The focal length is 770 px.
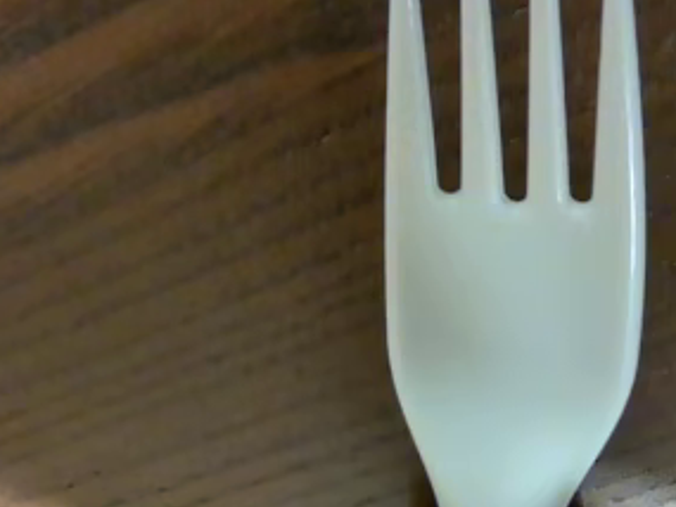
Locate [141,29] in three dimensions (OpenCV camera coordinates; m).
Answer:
(-0.019, -0.022, 0.081)

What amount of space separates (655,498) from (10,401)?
7.9cm

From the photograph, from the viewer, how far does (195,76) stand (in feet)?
0.27

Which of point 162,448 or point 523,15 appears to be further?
point 162,448

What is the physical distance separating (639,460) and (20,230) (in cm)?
7.4

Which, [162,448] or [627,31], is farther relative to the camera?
[162,448]

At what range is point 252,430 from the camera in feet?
0.31

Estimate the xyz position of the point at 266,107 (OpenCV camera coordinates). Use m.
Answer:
(-0.007, -0.014, 0.080)

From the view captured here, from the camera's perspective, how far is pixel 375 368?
0.288 feet

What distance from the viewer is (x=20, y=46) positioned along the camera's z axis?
0.278ft

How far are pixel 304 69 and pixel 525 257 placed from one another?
0.03 metres

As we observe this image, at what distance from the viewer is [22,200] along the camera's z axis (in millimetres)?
91

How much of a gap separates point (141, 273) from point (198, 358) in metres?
0.01

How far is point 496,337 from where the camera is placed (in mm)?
83

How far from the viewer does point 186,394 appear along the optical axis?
0.10 m

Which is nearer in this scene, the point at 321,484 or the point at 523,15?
the point at 523,15

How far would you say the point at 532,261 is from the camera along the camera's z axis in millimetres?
79
